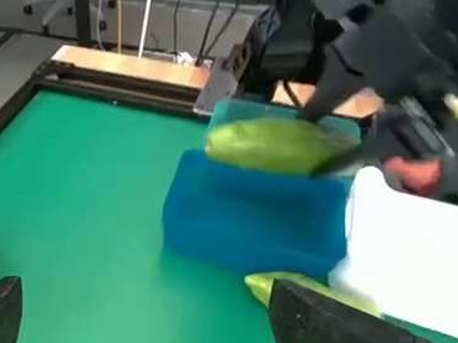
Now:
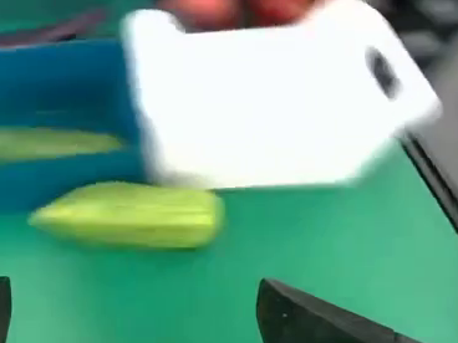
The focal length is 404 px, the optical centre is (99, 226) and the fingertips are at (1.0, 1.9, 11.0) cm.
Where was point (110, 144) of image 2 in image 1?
[307, 250]
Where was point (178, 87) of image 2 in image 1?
[378, 229]
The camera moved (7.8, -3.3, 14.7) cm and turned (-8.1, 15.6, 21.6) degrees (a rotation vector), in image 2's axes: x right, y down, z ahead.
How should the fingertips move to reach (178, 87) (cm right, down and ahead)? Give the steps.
Same point in image 1: (378, 229)
Lens distortion: too large to triangulate
Depth ≈ 31.2 cm
Right of the camera = (x - centre x) · depth / focal length = (178 - 99) · 31.2 / 404 = 6.1 cm
Down from the camera = (y - centre y) · depth / focal length = (87 - 226) · 31.2 / 404 = -10.7 cm
Offset = (right, down, depth) - fingertips = (6.1, -10.7, 31.2) - (1.0, 1.9, 11.0) = (5.1, -12.6, 20.2) cm
Between the fingers? no
